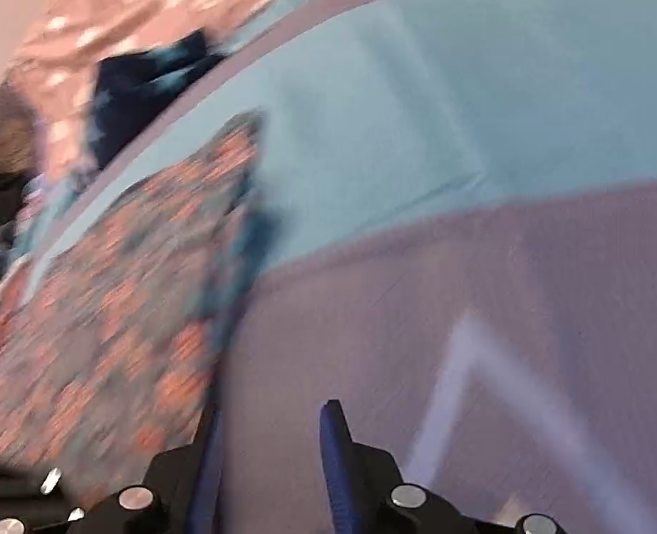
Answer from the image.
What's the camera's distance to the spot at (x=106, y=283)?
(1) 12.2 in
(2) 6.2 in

1

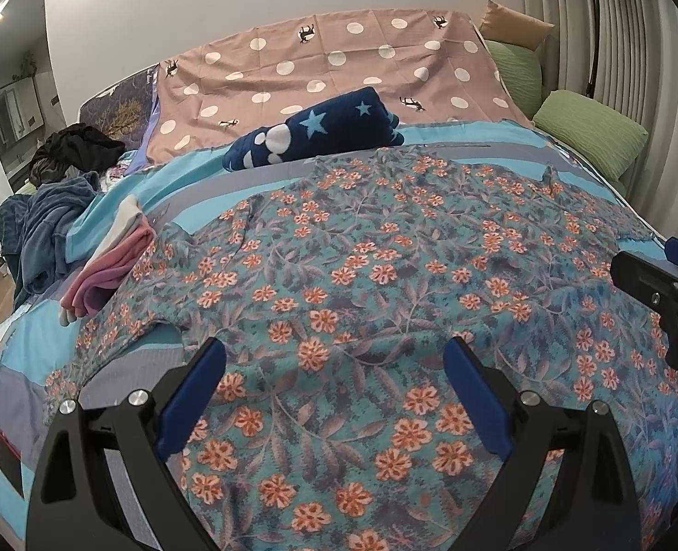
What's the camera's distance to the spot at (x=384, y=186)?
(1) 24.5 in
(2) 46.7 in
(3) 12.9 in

3

